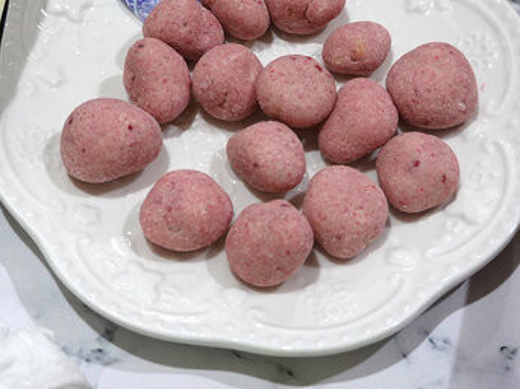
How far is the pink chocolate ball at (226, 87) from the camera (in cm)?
46.4
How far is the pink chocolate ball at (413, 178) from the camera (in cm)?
44.8
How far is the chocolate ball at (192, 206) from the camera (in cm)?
43.6
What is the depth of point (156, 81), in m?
0.453
